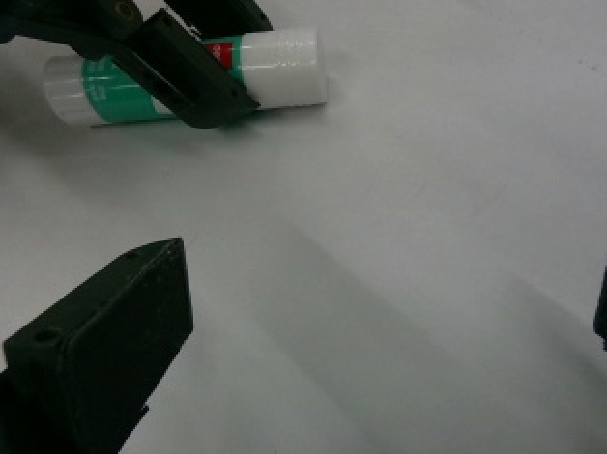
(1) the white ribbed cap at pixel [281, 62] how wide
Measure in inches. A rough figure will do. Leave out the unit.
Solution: 1
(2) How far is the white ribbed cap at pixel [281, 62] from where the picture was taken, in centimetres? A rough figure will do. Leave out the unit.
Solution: 14
